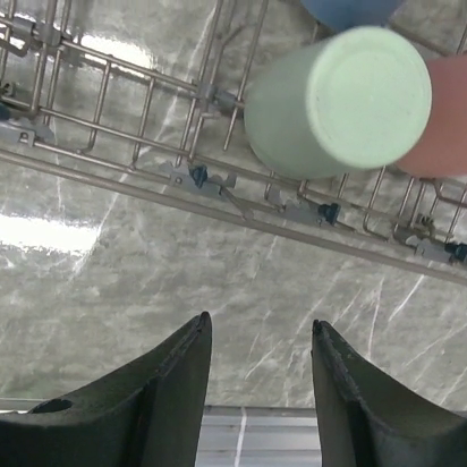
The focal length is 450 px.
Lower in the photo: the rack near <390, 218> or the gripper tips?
In the photo, the gripper tips appear lower than the rack near <390, 218>.
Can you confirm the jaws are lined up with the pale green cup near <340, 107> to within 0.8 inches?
no
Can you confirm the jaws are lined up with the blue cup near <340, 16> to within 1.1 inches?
no
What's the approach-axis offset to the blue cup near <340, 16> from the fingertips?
Still 23.5 centimeters.
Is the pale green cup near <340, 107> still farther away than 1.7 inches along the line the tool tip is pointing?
yes
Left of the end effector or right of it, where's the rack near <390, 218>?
It's right for the rack near <390, 218>.
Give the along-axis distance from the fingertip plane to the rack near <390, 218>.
Roughly 22.2 centimeters ahead of the tips.
